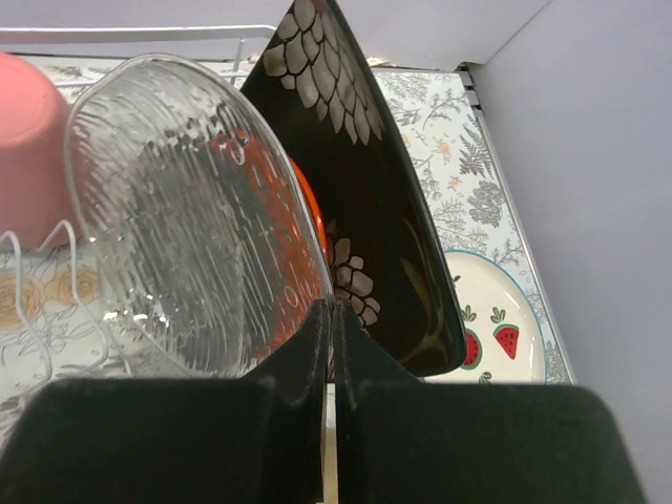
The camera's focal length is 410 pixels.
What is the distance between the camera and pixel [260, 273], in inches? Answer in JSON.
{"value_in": 6.8}

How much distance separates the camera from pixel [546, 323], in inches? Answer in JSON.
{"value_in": 19.4}

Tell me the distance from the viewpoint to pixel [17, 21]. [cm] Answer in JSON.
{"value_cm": 30.9}

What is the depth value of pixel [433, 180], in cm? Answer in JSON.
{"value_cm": 46.8}

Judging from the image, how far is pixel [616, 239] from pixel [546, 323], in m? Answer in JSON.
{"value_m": 0.122}

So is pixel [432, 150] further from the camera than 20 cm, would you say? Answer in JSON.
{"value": true}

